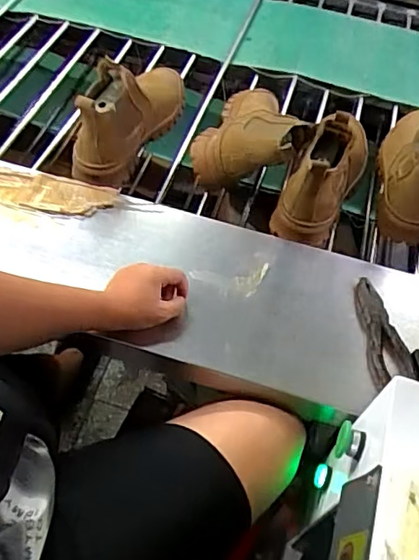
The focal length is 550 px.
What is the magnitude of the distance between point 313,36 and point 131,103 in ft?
1.801

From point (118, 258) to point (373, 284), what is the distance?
1.215ft

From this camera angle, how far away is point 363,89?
1.095 m

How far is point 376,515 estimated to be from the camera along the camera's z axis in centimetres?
46.6

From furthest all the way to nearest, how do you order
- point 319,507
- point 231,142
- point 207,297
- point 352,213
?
point 352,213, point 231,142, point 207,297, point 319,507

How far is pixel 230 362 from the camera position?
2.460 feet

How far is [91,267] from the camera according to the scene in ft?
2.497

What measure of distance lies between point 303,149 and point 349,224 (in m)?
0.616

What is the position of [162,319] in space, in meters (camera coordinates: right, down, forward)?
(-0.058, 0.049, 0.684)

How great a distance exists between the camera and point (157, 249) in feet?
2.596

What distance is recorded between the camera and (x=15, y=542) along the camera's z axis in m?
0.484

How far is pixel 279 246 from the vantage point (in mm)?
810

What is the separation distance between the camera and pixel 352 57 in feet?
3.735

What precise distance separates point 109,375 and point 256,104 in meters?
0.842

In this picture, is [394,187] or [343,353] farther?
[394,187]

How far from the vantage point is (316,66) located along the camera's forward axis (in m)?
1.096

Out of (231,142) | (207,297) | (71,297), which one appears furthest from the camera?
(231,142)

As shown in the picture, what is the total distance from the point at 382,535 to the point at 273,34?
1.028m

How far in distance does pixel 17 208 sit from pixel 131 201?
16.7cm

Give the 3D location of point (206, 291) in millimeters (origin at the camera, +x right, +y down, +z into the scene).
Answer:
(-3, 16, 758)

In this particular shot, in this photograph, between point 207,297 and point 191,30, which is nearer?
point 207,297

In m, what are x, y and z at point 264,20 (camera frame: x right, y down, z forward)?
(0.121, -0.568, 1.184)

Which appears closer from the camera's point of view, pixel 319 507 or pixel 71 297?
pixel 71 297
